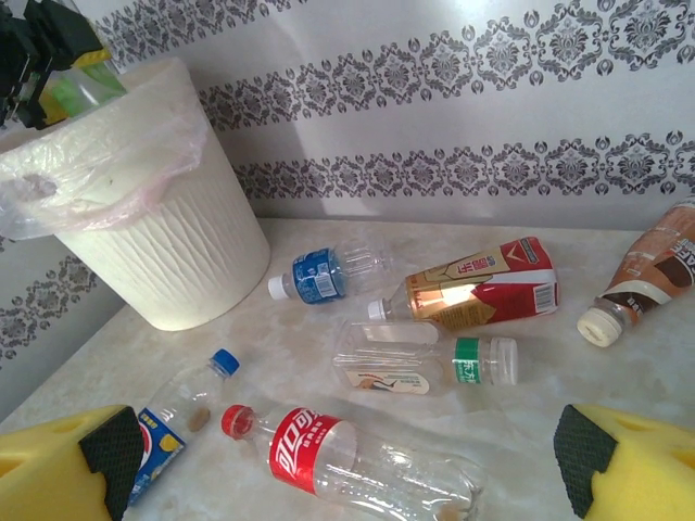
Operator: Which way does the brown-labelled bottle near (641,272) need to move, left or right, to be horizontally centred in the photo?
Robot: left
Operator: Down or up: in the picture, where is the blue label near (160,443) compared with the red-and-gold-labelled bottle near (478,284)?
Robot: down
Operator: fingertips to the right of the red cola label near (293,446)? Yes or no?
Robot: yes
